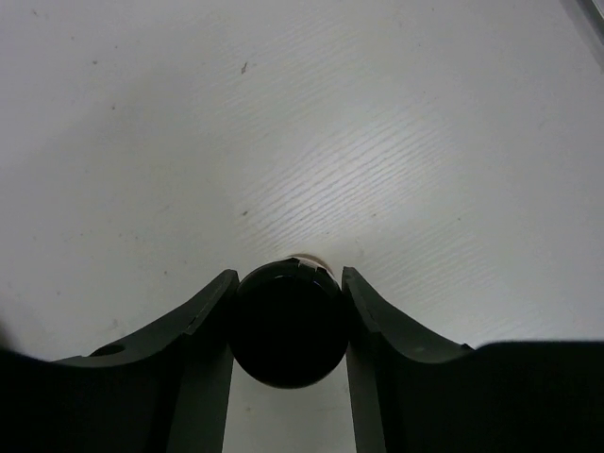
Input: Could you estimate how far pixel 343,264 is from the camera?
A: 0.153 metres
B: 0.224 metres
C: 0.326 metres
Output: B
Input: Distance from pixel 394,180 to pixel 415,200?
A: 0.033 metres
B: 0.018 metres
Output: B
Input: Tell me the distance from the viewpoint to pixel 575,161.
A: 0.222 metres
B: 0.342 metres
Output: A
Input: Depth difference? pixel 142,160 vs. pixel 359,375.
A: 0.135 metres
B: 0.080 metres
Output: A
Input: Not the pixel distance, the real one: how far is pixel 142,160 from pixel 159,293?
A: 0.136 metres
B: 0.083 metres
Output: B
